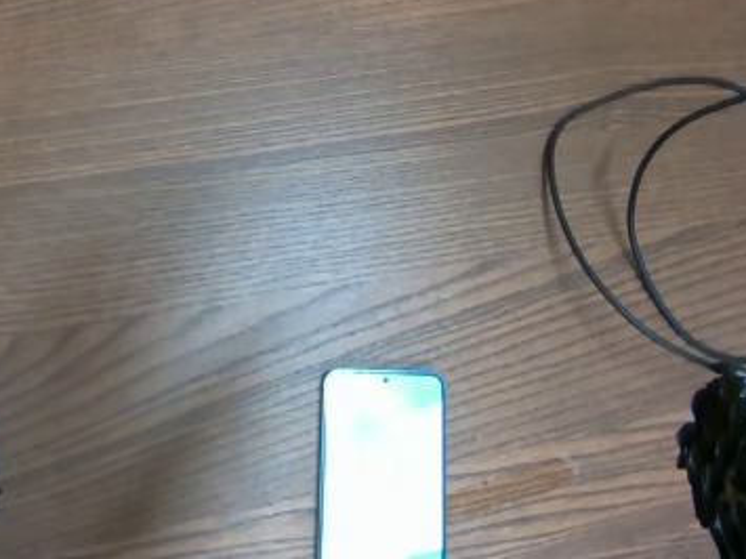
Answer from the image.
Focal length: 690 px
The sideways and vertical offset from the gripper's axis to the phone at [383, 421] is 3.8 cm to the right and 23.8 cm down.
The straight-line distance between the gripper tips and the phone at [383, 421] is 33.7 cm.
